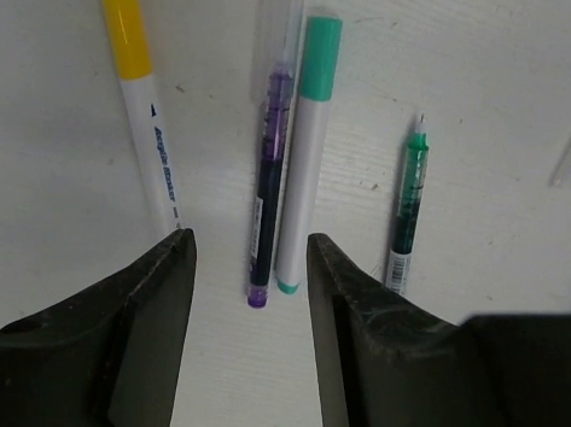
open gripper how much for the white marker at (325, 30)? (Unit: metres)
0.012m
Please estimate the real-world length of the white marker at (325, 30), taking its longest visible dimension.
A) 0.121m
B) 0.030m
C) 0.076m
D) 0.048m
A)
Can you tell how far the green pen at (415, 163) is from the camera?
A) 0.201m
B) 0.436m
A)
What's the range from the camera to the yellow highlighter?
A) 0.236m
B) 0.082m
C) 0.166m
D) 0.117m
C)
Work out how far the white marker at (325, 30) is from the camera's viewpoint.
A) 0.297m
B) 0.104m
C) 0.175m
C)
